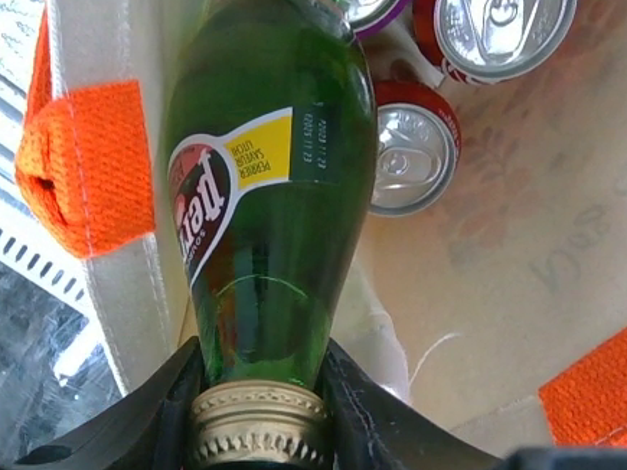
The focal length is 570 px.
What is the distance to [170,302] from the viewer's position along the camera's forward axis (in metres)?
0.160

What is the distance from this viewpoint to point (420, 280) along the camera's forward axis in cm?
27.1

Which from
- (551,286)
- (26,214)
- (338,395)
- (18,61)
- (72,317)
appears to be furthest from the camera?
(72,317)

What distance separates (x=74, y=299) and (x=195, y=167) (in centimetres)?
35.3

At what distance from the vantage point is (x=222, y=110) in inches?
5.33

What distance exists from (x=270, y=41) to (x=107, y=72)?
43 mm

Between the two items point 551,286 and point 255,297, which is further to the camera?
point 551,286

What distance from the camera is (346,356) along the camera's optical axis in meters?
0.118

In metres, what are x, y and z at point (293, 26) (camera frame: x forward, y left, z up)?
(0.151, 0.006, 0.055)

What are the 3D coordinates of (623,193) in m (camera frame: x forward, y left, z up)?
(0.202, -0.105, 0.014)

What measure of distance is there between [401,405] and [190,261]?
0.199 ft

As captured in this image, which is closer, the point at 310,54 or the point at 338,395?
the point at 338,395

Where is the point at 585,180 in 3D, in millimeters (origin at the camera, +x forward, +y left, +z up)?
(221, -102, 20)

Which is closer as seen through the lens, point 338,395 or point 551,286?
point 338,395

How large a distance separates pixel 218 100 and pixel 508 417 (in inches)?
5.27

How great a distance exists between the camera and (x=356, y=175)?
142 mm

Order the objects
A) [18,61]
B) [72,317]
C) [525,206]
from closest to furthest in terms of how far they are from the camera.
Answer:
1. [525,206]
2. [18,61]
3. [72,317]

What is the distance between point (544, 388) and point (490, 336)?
0.036 metres

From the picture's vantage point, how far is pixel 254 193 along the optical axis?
125mm

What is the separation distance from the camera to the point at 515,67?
0.793 ft

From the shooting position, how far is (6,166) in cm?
38.8

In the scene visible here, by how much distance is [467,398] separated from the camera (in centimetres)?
20.3

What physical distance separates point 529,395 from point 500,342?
2.9 cm
